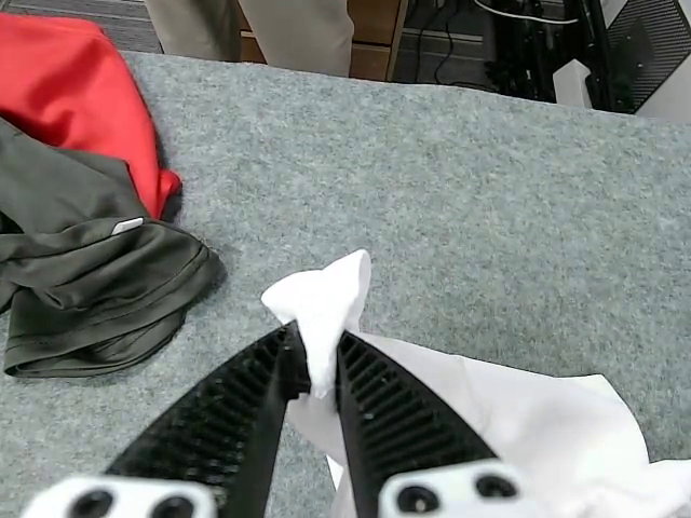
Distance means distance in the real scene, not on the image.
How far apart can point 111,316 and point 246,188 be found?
0.432 ft

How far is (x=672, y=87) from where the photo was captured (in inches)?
35.88

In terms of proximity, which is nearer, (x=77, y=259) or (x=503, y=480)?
(x=503, y=480)

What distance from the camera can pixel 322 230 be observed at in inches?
14.10

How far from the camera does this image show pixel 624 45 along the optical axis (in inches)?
43.56

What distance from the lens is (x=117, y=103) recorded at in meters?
0.37

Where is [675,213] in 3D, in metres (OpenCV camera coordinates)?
(0.266, -0.032, 0.382)

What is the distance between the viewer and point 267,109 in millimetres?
406

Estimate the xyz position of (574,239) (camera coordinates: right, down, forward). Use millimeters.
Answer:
(180, -11, 366)

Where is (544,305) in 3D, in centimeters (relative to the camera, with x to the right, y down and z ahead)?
(14.7, 3.6, 34.1)

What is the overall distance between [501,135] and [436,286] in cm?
15.2

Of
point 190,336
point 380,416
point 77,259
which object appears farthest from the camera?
point 190,336

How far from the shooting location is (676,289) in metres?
0.35

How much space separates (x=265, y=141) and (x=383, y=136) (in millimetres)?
96

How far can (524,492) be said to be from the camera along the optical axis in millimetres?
75

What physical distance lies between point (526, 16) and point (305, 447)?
1446 millimetres

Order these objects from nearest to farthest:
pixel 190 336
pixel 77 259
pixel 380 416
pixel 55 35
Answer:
1. pixel 380 416
2. pixel 77 259
3. pixel 190 336
4. pixel 55 35

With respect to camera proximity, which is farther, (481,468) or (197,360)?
(197,360)

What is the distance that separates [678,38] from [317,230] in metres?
0.96

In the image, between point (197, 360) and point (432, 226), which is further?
point (432, 226)

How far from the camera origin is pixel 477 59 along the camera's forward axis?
143.0 cm

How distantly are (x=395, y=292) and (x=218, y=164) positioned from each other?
0.550 feet

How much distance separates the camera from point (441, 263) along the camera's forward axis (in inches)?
13.82
